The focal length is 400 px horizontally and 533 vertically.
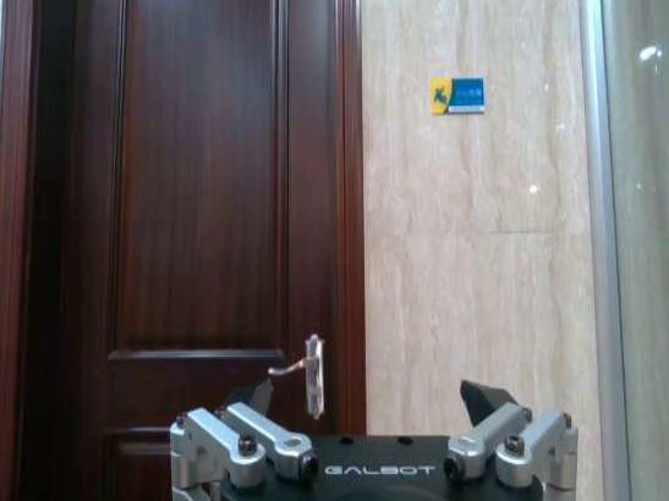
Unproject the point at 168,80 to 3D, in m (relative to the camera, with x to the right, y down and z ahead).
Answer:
(-0.421, -0.324, 1.025)

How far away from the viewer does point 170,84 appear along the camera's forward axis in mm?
1024

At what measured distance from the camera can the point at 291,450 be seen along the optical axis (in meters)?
0.124

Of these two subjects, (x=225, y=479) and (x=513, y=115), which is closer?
(x=225, y=479)

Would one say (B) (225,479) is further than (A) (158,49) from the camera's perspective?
No

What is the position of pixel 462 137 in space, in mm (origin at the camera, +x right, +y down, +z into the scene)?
(285, -188, 875)

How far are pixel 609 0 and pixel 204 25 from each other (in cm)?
94.7

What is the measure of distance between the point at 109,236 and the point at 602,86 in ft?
3.846

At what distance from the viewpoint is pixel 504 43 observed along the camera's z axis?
2.931 feet

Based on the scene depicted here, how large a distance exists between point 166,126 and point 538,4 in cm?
91.7

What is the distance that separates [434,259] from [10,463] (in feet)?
3.152

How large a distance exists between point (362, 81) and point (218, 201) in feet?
1.352

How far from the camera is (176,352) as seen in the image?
3.174 ft

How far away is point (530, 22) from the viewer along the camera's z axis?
897 millimetres

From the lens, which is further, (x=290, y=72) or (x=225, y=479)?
(x=290, y=72)

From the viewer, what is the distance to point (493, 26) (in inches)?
35.41

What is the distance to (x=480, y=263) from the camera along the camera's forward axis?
2.775ft

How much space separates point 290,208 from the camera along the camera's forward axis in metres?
0.983

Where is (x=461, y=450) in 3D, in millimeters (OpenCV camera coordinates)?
(40, 47, 123)

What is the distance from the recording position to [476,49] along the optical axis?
895 millimetres

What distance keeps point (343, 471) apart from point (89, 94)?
114.9cm
